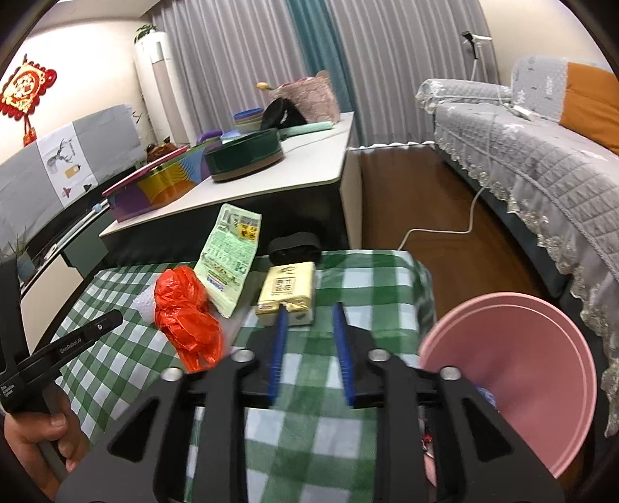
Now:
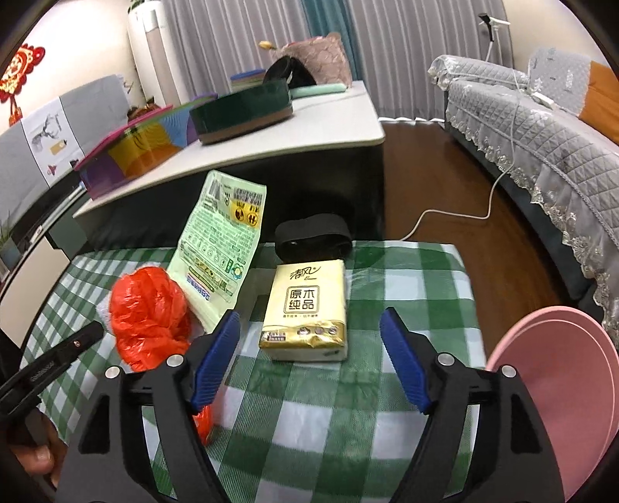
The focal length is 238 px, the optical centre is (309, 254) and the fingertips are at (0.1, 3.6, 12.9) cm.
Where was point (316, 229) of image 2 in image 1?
[296, 242]
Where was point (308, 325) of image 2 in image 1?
[286, 299]
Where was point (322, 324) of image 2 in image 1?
[295, 298]
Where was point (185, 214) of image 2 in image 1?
[203, 235]
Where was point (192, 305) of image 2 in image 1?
[210, 296]
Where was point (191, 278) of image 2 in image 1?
[210, 277]
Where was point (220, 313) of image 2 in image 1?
[231, 298]
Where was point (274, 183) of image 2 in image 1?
[268, 211]
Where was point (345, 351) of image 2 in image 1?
[310, 315]
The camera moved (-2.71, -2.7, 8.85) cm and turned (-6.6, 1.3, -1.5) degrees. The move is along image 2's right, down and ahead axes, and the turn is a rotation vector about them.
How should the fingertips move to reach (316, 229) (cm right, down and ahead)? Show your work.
In image 1: (296, 242)
Lens distortion: small
With the camera's turn undone = (296, 242) rotated by (6.6, -1.3, 1.5) degrees = (291, 214)
Parallax in x = 291 - 316 = -25 px
Pixels from centre = 291 - 309 = -18 px
Depth = (focal length · move right - pixels from centre · move ahead) / parallax = (238 · (-2.71) - (-18) · 8.85) / (-25) = (-644.98 - (-159.3)) / (-25) = -485.68 / (-25) = 19.4 cm
Right of the camera = (x - centre x) · depth / focal length = (316 - 309) · 19.4 / 238 = 0.6 cm
Down from the camera = (y - centre y) · depth / focal length = (229 - 254) · 19.4 / 238 = -2.0 cm
Offset = (right, down, depth) - fingertips = (0.6, -2.0, 19.4) - (0.1, 3.6, 12.9) = (0.5, -5.6, 6.5) cm
Between the fingers? no
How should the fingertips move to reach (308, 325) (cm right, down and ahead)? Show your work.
In image 1: (286, 299)
Lens distortion: small
With the camera's turn undone = (286, 299) rotated by (6.6, -1.3, 1.5) degrees = (280, 270)
Parallax in y = 270 - 325 = -55 px
Pixels from centre = 270 - 254 = 16 px
Depth = (focal length · move down - pixels from centre · move ahead) / parallax = (238 · (-2.7) - 16 · 8.85) / (-55) = (-642.6 - 141.6) / (-55) = -784.2 / (-55) = 14.3 cm
Right of the camera = (x - centre x) · depth / focal length = (308 - 309) · 14.3 / 238 = -0.1 cm
Down from the camera = (y - centre y) · depth / focal length = (325 - 254) · 14.3 / 238 = 4.3 cm
Offset = (right, down, depth) - fingertips = (-0.1, 4.3, 14.3) - (0.1, 3.6, 12.9) = (-0.2, 0.7, 1.4) cm
Between the fingers? maybe
